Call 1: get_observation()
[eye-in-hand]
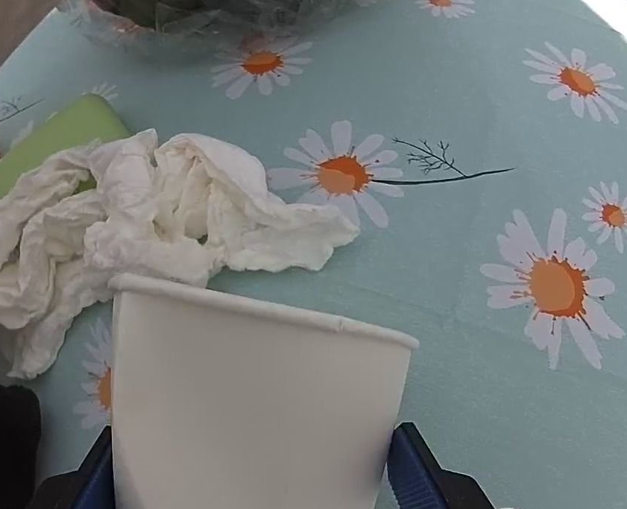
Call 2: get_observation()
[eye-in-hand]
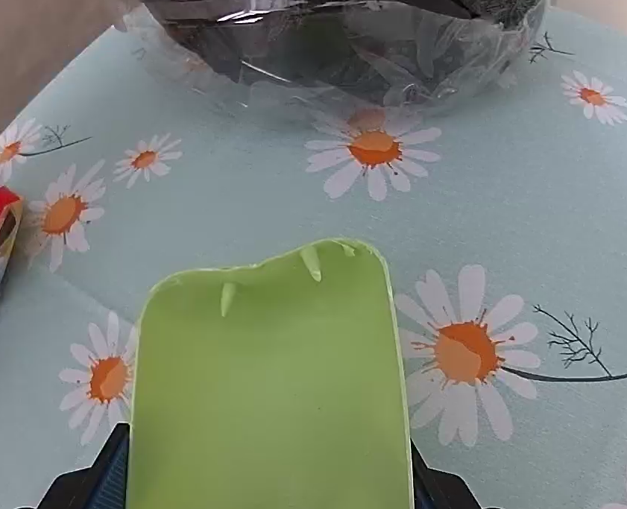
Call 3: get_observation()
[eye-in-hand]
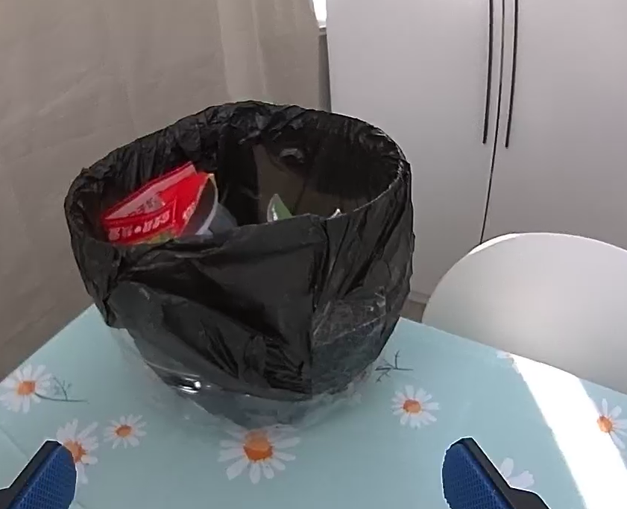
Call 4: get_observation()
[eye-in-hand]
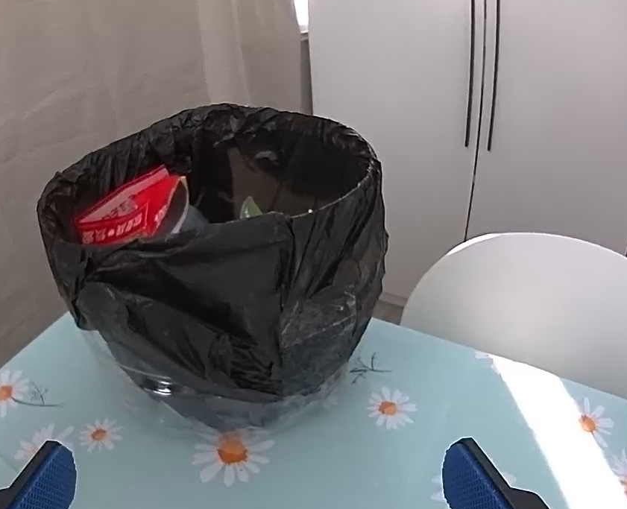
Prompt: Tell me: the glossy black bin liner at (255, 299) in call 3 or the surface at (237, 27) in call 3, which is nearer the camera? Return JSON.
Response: {"value": "glossy black bin liner at (255, 299) in call 3"}

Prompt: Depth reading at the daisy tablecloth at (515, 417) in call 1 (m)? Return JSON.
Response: {"value_m": 0.148}

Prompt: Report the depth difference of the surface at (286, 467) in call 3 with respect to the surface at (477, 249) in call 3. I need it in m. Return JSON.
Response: {"value_m": -0.163}

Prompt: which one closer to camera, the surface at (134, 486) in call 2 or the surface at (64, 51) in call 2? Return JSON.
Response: {"value": "surface at (134, 486) in call 2"}

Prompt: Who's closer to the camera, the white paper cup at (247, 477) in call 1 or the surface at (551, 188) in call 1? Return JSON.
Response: {"value": "white paper cup at (247, 477) in call 1"}

